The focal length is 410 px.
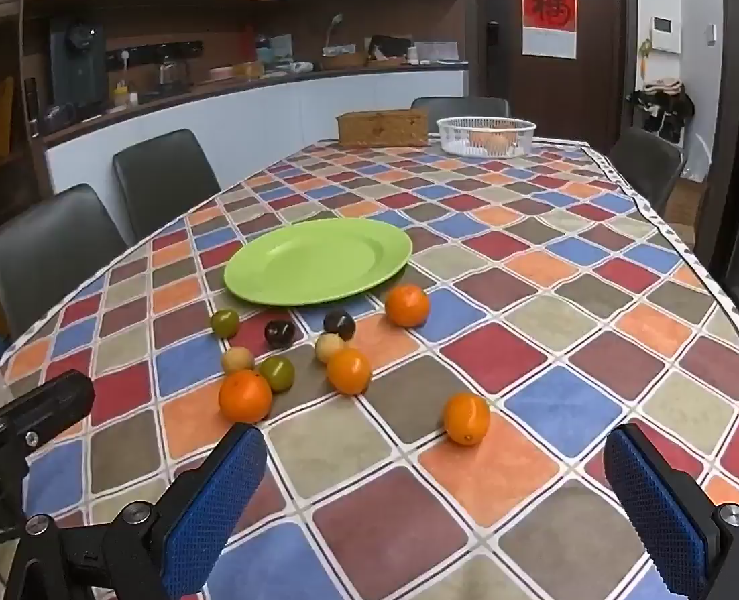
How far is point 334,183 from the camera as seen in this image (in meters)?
0.820

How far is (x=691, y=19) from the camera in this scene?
4.308ft

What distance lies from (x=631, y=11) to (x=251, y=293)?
248.8 cm

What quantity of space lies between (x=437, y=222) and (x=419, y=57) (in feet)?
6.296

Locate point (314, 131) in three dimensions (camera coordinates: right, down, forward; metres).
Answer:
(-0.332, -0.943, 2.199)

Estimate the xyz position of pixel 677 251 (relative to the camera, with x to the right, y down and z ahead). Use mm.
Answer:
(411, -68, 443)

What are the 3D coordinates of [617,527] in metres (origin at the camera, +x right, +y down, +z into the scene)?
(0.135, 0.131, 0.177)

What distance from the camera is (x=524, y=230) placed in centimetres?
53.2

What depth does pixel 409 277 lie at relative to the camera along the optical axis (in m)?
0.448

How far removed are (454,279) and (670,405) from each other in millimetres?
256

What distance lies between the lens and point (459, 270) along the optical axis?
0.452 m

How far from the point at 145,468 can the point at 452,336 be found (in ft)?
0.901

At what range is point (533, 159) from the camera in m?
0.904

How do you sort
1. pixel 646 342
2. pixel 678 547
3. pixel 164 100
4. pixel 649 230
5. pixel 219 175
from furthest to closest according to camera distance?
pixel 219 175
pixel 164 100
pixel 649 230
pixel 646 342
pixel 678 547

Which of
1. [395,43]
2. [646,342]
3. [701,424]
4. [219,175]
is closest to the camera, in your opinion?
[701,424]

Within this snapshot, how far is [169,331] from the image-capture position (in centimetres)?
40.4

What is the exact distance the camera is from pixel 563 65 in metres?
1.996

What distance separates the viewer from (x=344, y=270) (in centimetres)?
46.7

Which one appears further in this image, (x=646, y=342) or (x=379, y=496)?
(x=646, y=342)

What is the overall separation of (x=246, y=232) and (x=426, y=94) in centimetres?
169.3

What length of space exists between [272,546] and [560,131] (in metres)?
2.641

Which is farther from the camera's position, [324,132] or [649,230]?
[324,132]

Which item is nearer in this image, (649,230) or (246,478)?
(246,478)
